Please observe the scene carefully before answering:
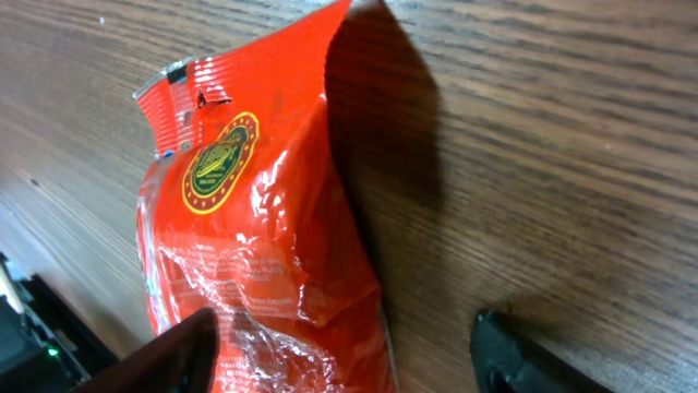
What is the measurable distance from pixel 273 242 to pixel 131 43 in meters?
0.116

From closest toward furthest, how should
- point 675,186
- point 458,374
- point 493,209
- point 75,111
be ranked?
point 675,186 → point 493,209 → point 458,374 → point 75,111

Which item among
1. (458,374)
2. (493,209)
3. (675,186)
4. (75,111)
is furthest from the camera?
(75,111)

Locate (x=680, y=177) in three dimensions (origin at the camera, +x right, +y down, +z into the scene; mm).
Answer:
(57, -3, 60)

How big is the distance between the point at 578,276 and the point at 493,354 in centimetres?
2.6

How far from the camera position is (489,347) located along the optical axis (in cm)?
8.4

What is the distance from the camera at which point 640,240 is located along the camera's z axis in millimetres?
67

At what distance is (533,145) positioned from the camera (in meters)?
0.071

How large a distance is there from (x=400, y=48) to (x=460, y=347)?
83 mm

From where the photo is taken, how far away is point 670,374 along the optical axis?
0.073 metres

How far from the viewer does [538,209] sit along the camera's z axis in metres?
0.075

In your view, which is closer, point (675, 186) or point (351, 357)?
point (675, 186)

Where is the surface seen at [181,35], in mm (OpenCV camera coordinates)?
(-55, -54, 119)

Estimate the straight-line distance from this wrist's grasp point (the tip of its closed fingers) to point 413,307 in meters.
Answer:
0.024

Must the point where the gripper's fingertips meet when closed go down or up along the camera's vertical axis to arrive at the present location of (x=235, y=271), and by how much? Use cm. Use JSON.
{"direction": "up", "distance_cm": 1.7}

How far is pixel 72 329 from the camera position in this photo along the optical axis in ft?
1.381

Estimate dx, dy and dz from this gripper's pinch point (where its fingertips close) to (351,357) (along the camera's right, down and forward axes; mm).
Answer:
(2, 6, -5)

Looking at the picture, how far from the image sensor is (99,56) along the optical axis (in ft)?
0.510

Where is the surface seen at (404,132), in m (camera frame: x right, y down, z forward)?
(0.014, -0.015, 0.086)

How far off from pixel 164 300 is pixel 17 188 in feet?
1.186

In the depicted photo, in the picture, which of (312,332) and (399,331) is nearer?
(312,332)

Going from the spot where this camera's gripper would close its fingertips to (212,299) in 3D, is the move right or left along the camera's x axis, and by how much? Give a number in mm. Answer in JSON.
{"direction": "left", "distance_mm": 34}

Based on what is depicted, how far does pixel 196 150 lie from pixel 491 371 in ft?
0.311

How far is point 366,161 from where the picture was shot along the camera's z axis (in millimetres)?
96

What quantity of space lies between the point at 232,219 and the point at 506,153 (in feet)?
0.200

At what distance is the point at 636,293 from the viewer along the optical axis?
71 millimetres

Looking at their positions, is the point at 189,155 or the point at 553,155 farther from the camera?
the point at 189,155
